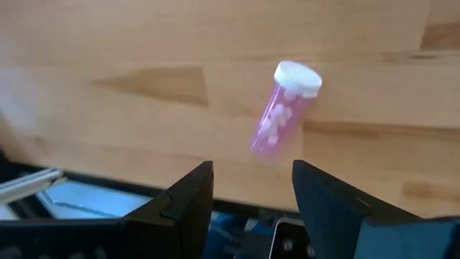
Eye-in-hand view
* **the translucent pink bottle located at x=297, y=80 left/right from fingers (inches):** right: 1
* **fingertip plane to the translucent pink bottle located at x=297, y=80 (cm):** 3
